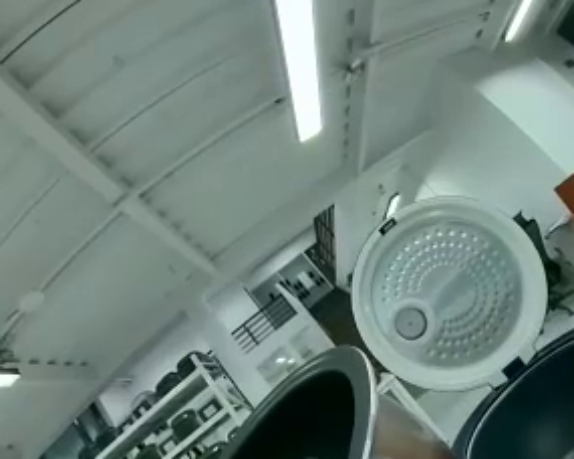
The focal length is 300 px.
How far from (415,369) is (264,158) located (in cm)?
260.6

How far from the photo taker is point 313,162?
3267 mm

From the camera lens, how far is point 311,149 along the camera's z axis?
121.89 inches

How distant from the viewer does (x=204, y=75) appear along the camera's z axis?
6.151 feet

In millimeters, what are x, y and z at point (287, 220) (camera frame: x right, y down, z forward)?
(-2, -103, 3462)

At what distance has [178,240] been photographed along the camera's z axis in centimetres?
256.9

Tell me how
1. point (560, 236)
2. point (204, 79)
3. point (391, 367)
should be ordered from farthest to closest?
point (560, 236) > point (204, 79) > point (391, 367)

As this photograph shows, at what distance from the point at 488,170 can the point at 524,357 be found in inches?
141.77

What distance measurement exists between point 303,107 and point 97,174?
4.128 feet

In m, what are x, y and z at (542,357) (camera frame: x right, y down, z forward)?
(0.306, 0.140, 0.262)

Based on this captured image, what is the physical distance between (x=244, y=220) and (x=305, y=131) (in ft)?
4.575

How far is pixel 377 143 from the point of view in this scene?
11.960 feet

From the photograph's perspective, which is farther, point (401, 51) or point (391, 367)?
point (401, 51)

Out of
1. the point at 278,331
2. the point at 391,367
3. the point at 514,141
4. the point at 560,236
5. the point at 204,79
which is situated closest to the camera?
the point at 391,367

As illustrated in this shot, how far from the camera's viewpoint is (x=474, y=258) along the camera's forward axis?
0.367m

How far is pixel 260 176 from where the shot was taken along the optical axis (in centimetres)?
294.2

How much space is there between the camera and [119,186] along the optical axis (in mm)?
1870

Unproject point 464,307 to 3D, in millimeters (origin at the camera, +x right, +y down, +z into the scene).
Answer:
(237, 96, 353)

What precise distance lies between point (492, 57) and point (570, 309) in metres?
2.896

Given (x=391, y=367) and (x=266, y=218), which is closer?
(x=391, y=367)

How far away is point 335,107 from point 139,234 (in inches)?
78.94

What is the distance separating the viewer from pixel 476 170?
3.303 metres

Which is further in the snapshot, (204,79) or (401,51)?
(401,51)
